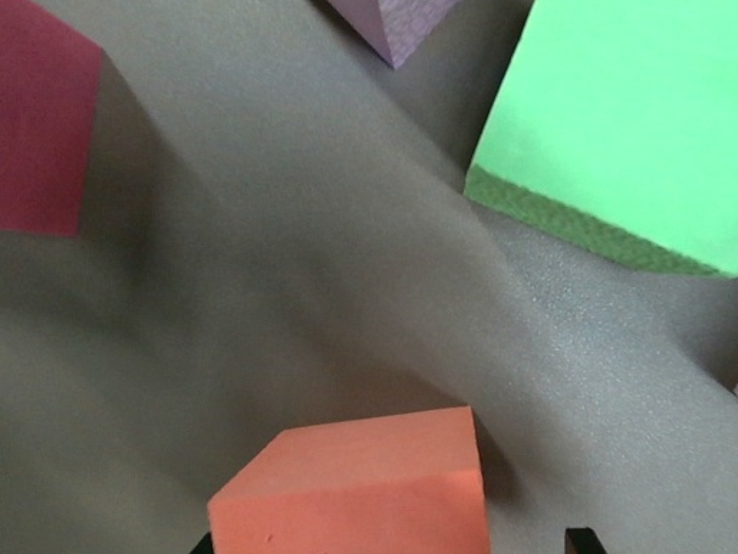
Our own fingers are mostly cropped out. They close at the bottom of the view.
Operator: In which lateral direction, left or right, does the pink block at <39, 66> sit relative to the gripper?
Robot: Left.
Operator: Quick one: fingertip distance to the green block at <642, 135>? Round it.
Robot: ~12 cm.
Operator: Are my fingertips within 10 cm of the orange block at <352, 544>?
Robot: Yep.
